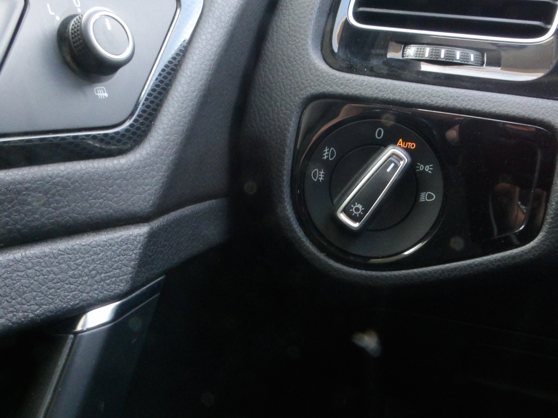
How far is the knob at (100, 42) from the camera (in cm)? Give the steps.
Opposite edges: (58, 42), (134, 42)
Physical size ≈ 3.0 cm
Apparent size = 134 − 58 = 76 px
Focal length ≈ 580 px
Depth = focal length × physical size ÷ apparent size = 580 × 3.0 ÷ 76 = 22.9 cm
